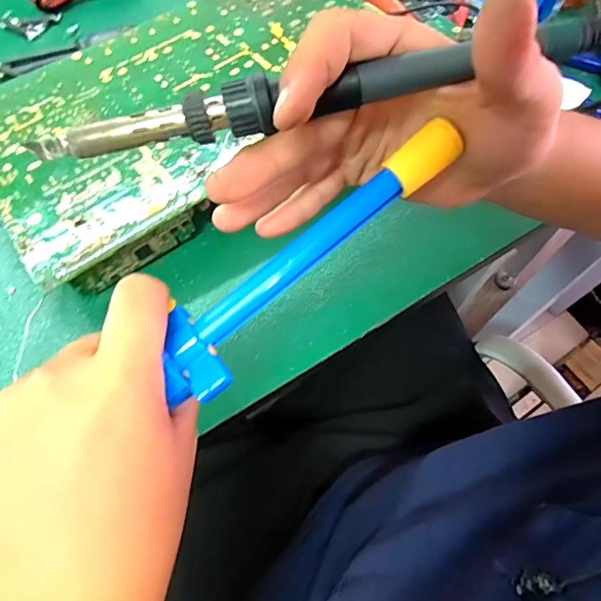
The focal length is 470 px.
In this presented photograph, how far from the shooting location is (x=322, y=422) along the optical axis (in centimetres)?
49.2

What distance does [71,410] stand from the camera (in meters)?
0.156

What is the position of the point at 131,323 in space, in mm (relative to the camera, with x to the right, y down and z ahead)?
(-61, 8, 172)

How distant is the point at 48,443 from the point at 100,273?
0.186 meters

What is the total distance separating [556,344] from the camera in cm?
95.5

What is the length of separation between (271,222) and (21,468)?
132 millimetres

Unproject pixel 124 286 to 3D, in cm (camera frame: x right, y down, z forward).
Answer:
(-6.7, -0.6, 18.2)

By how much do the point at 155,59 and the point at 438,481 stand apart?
1.314ft

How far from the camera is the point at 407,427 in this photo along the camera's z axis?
476 millimetres

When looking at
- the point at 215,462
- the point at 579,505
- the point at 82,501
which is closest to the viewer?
the point at 82,501

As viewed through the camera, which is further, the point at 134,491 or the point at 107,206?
the point at 107,206

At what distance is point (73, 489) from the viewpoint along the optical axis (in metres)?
0.156

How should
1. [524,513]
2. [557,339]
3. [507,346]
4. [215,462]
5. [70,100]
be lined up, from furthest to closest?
[557,339]
[507,346]
[215,462]
[70,100]
[524,513]

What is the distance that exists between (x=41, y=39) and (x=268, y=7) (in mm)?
231

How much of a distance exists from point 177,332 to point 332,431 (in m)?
0.329

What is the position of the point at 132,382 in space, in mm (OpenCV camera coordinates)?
(-56, 27, 161)

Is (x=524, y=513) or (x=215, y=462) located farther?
(x=215, y=462)

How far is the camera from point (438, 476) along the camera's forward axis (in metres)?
0.341

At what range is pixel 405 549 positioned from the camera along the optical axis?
30.4 cm

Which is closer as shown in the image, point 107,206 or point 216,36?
point 107,206

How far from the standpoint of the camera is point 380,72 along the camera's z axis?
0.170 m

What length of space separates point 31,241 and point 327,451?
1.068ft

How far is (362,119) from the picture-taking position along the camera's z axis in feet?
0.643
